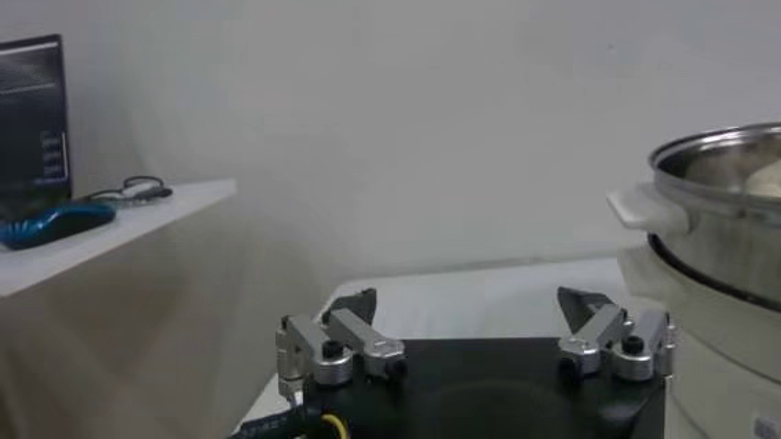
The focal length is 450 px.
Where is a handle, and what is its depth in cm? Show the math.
Pixel: (648, 212)
Opposite edges: (612, 209), (682, 209)
Size in the image = 682 - 612 = 70 px
True size ~ 5.2 cm
Depth = focal length * true size / size in the image = 450 * 5.2 / 70 = 33.4 cm
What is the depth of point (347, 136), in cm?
73.7
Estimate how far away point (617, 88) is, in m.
0.670
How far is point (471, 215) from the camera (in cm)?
74.3
